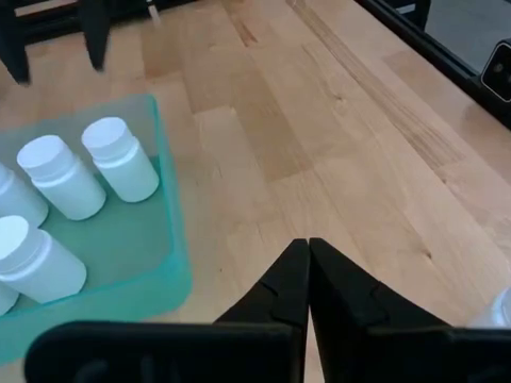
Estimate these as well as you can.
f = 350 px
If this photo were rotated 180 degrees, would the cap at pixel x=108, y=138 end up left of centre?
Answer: no
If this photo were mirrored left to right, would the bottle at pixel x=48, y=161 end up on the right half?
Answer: yes
